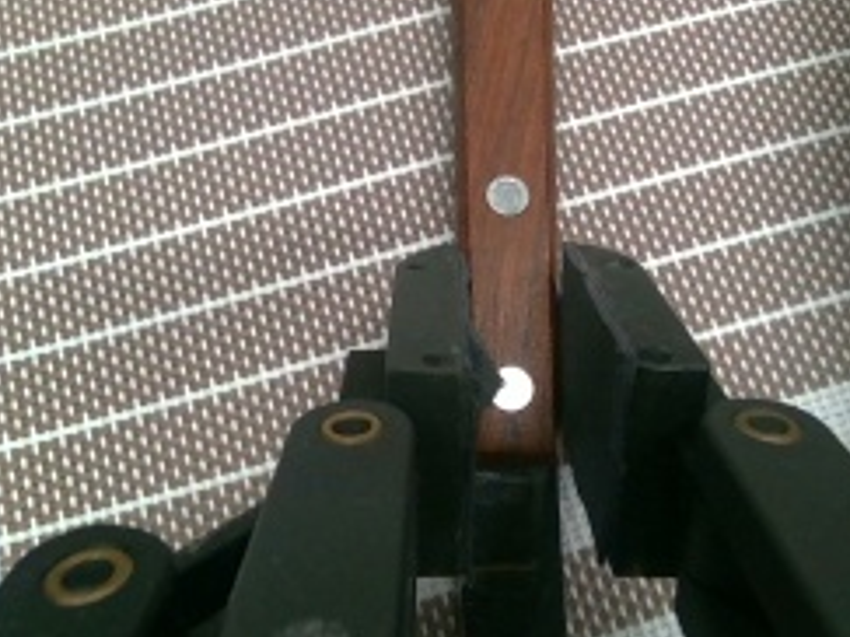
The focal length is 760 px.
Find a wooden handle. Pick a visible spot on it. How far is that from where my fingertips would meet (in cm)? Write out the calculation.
Where the fingertips would meet: at (501, 315), depth ≈ 11.2 cm
Wooden handle: at (491, 208), depth ≈ 9.5 cm
Forward = object depth - fingertip depth = 9.5 - 11.2 = -1.7 cm
Right of the fingertips ≈ -0.3 cm
Down from the fingertips ≈ -1.4 cm
Straight-line distance = sqrt(forward^2 + right^2 + down^2) = sqrt((-1.7)^2 + (-0.3)^2 + (-1.4)^2) = 2.2 cm
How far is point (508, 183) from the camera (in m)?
0.10
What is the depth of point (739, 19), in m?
0.12
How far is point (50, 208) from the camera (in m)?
0.12
